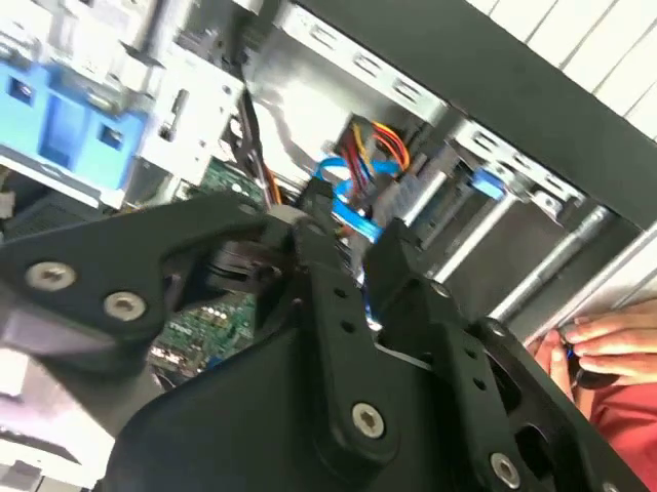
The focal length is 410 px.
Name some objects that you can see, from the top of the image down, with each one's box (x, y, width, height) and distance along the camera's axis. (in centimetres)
- blue plastic bracket: [0, 63, 148, 127], 19.5 cm
- green circuit board: [149, 159, 114, 218], 47.2 cm
- blue plastic bracket: [470, 168, 35, 33], 21.6 cm

